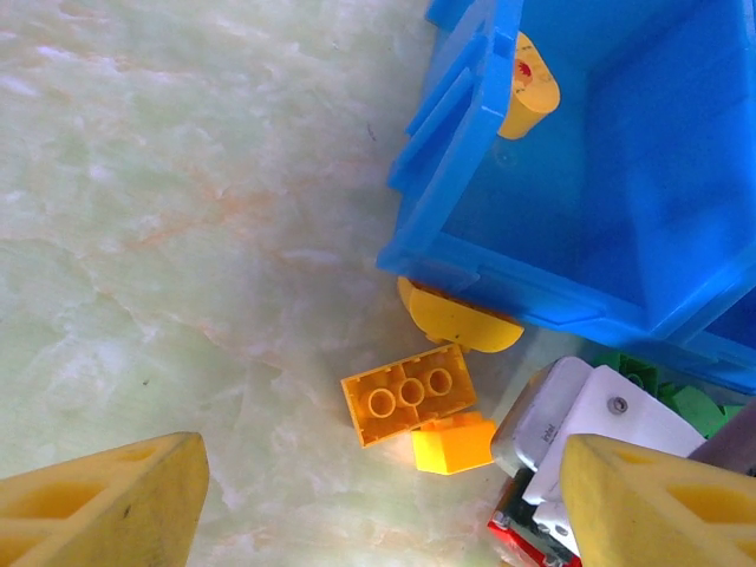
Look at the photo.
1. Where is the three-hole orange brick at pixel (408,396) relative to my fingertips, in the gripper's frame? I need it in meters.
Shift 0.011m to the right, 0.085m down and 0.101m forward.
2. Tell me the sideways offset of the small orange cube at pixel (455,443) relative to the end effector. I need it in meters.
Roughly 0.033m to the right.
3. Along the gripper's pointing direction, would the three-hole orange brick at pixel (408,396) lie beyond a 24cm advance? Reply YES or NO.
NO
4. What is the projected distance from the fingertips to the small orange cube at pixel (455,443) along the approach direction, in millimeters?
Roughly 81mm.
